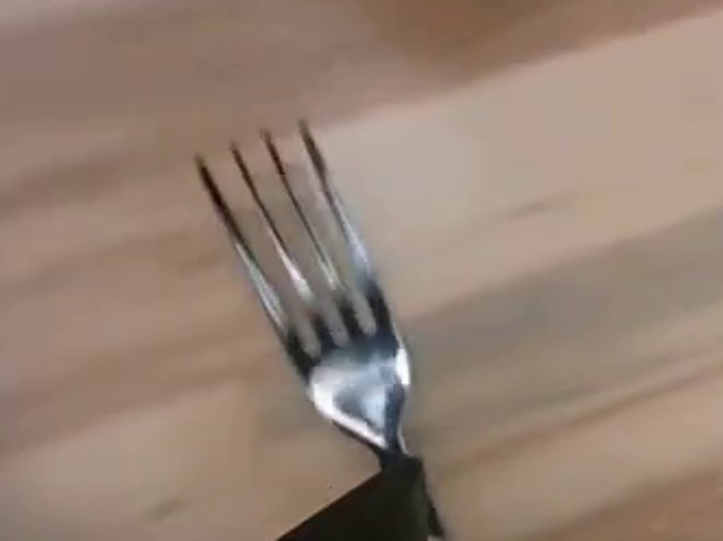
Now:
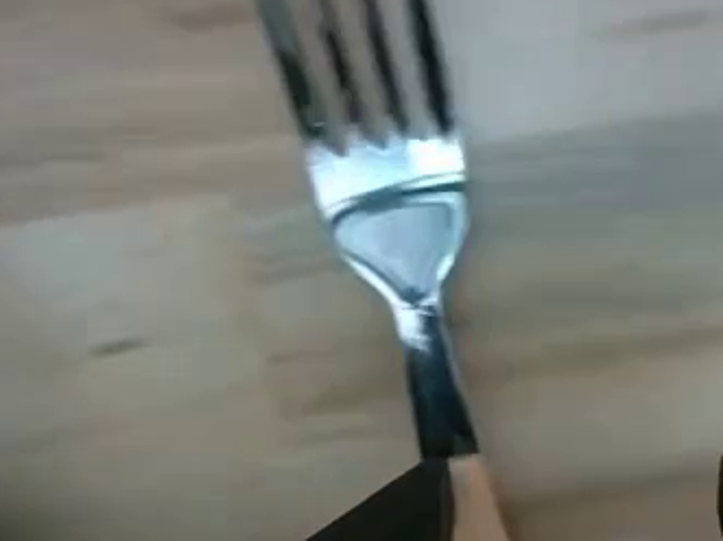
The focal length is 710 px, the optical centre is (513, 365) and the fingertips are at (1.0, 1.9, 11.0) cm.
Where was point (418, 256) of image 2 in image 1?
[380, 402]
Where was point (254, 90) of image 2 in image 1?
[233, 306]
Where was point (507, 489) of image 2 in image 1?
out of view
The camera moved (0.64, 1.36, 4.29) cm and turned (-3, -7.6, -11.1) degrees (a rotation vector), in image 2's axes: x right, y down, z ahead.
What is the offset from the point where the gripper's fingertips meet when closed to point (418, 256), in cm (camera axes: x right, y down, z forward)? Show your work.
In image 1: (380, 402)
Lens distortion: small
Corrected for the turn = (380, 402) rotated by (3, 7.6, 11.1) degrees = (474, 348)
Parallax in y = 348 - 256 = 92 px
Pixels from centre = 348 - 365 = -17 px
Depth = (focal length * move down - pixels from centre * move ahead) / parallax = (710 * 1.36 - (-17) * 4.29) / 92 = (965.6 - (-72.93)) / 92 = 1038.53 / 92 = 11.3 cm
Right of the camera = (x - centre x) * depth / focal length = (418 - 513) * 11.3 / 710 = -1.5 cm
Down from the camera = (y - centre y) * depth / focal length = (256 - 365) * 11.3 / 710 = -1.7 cm
Offset = (right, down, depth) - fingertips = (-1.5, -1.7, 11.3) - (1.0, 1.9, 11.0) = (-2.5, -3.6, 0.3) cm
Would closing now pinch that exact spot? no
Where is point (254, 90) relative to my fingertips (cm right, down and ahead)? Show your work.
In image 1: (233, 306)
Lens distortion: small
Corrected for the turn = (233, 306) rotated by (3, 7.6, 11.1) degrees = (354, 229)
Parallax in y = 229 - 90 = 139 px
Pixels from centre = 229 - 365 = -136 px
Depth = (focal length * move down - pixels from centre * move ahead) / parallax = (710 * 1.36 - (-136) * 4.29) / 139 = (965.6 - (-583.44)) / 139 = 1549.04 / 139 = 11.1 cm
Right of the camera = (x - centre x) * depth / focal length = (254 - 513) * 11.1 / 710 = -4.0 cm
Down from the camera = (y - centre y) * depth / focal length = (90 - 365) * 11.1 / 710 = -4.3 cm
Offset = (right, down, depth) - fingertips = (-4.0, -4.3, 11.1) - (1.0, 1.9, 11.0) = (-5.0, -6.2, 0.1) cm
Would closing now pinch that exact spot? no
